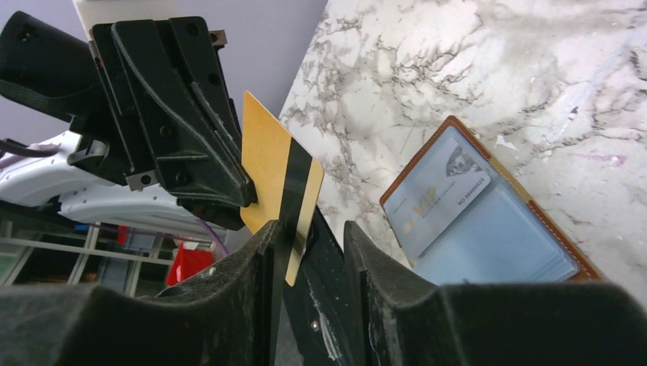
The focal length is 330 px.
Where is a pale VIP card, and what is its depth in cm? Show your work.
Position in the image: (445, 181)
Edges: (395, 232), (473, 152)
Size in the image = √((473 − 395)² + (232 − 152)²) = 112 px
Physical size ≈ 9.0 cm
Distance from the camera = focal length × physical size ÷ size in the image = 330 × 9.0 ÷ 112 = 26.5 cm
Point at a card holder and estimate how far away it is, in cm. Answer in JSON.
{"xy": [477, 235], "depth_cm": 21.4}
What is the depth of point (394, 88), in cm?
35.3
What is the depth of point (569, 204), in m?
0.182
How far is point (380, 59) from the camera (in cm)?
39.1
